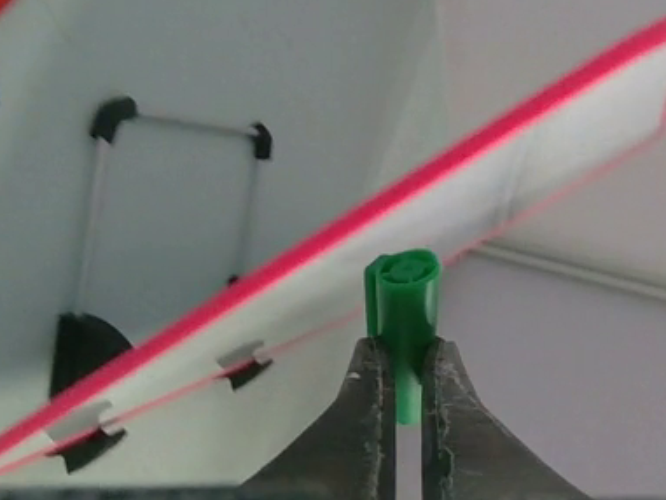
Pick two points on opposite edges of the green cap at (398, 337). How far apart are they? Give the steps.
Physical size ≈ 1.3 cm
Edges: (367, 337), (434, 337)
Apparent size = 434 - 367 = 67 px
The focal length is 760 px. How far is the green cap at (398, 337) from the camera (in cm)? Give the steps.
Depth = focal length * physical size / apparent size = 760 * 1.3 / 67 = 14.7 cm
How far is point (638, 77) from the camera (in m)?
0.213
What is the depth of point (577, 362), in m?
1.014
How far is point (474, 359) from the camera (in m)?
1.030
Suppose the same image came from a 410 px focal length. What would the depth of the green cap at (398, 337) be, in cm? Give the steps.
Depth = focal length * physical size / apparent size = 410 * 1.3 / 67 = 8.0 cm
